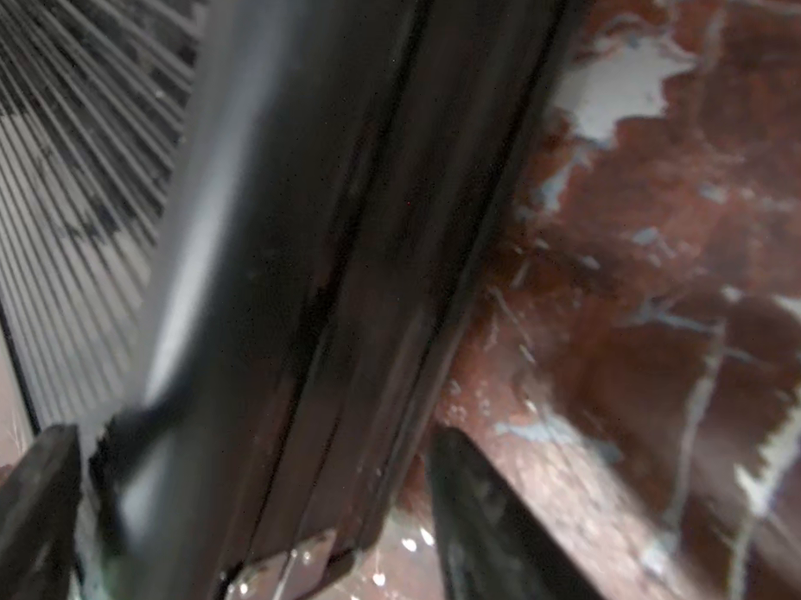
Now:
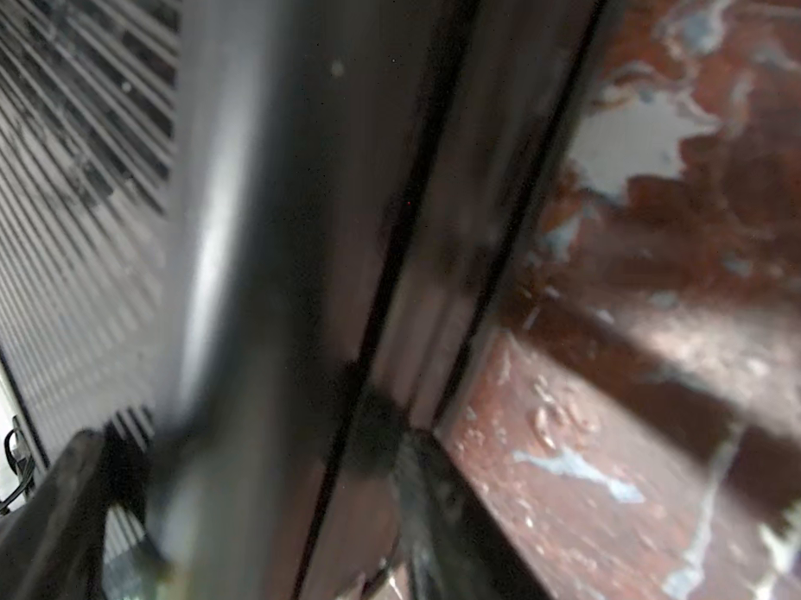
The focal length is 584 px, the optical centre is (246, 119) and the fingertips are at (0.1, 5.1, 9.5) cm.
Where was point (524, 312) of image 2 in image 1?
[513, 268]
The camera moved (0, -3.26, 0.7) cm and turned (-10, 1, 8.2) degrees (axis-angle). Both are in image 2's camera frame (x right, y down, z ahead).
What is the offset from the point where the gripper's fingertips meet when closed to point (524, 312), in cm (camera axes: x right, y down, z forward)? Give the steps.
Same point in image 1: (513, 268)
Lens distortion: small
With the camera's turn undone = (513, 268) rotated by (10, -1, -8.2) degrees = (506, 125)
Parallax in y = 125 - 312 = -187 px
Pixels from centre = 125 - 119 = 6 px
Depth = (focal length * move down - pixels from centre * move ahead) / parallax = (584 * (-3.26) - 6 * 0.7) / (-187) = (-1903.84 - 4.2) / (-187) = -1908.04 / (-187) = 10.2 cm
Right of the camera ~ 4.9 cm
Down from the camera ~ 3.2 cm
From the fingertips = (right, down, depth) - fingertips = (4.9, 3.2, 10.2) - (0.1, 5.1, 9.5) = (4.8, -1.9, 0.7) cm
Between the fingers? no
